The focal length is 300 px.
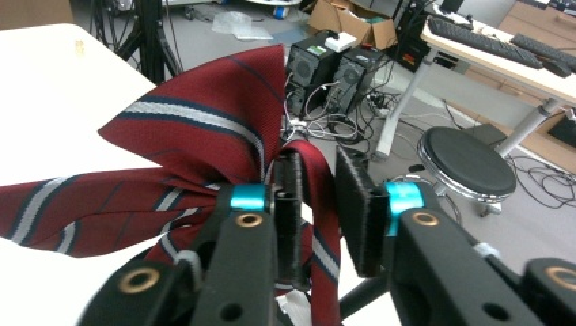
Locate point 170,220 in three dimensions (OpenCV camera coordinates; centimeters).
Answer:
(-4.6, 2.3, 11.6)

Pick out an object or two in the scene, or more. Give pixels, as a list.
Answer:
- tie (204, 116)

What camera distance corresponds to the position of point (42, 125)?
35.0 cm

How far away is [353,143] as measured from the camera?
1573 mm

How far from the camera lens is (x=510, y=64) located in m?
1.034

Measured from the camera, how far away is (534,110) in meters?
1.381

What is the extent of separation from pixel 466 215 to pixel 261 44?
1.715 metres

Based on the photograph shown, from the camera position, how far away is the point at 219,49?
196.3cm

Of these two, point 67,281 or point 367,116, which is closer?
point 67,281

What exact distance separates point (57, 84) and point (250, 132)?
17.18 inches

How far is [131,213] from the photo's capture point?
0.367ft

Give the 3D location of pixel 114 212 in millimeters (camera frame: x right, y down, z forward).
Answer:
(-65, 19, 111)

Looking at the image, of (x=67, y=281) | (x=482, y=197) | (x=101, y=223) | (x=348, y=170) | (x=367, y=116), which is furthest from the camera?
(x=367, y=116)

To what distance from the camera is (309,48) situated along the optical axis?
1423 mm

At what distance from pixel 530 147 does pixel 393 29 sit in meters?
1.325

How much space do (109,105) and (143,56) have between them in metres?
1.043

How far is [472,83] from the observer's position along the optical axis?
147.0 cm

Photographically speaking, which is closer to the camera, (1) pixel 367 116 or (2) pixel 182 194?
(2) pixel 182 194
